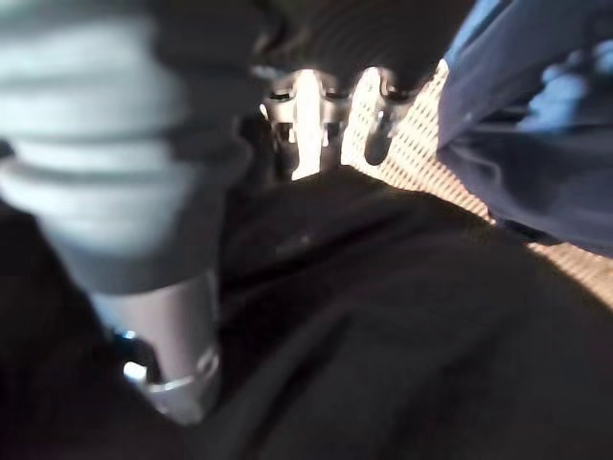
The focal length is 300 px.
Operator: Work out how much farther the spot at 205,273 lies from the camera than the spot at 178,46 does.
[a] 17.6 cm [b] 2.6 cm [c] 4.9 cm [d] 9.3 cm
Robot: b
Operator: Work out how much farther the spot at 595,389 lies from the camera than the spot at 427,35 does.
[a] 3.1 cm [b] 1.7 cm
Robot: a
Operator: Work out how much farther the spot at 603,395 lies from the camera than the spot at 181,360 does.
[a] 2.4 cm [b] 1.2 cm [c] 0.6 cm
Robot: a
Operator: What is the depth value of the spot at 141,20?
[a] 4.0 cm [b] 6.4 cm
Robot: a
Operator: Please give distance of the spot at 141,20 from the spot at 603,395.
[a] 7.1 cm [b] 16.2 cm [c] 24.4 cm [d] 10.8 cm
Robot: b
